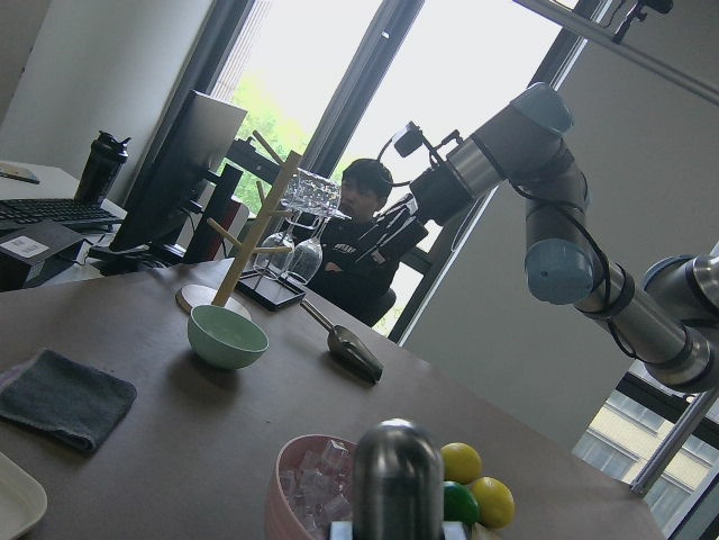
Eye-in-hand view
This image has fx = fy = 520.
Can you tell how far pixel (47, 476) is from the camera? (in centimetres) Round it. About 48 centimetres.
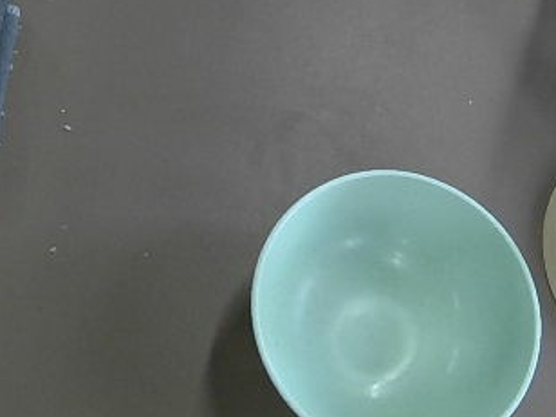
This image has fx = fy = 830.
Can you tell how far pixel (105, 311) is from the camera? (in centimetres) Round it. About 41 centimetres.
